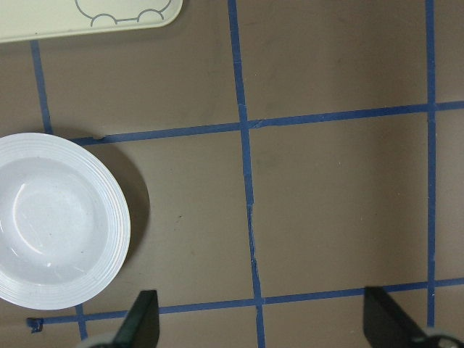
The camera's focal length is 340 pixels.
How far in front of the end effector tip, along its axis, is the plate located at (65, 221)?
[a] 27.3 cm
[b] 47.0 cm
[a]

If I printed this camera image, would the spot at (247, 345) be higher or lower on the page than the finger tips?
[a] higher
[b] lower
[b]

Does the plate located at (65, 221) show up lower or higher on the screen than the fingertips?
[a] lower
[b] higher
[b]

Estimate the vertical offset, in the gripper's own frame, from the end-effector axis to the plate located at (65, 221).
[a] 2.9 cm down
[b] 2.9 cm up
[a]

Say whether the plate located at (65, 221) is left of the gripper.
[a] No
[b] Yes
[b]

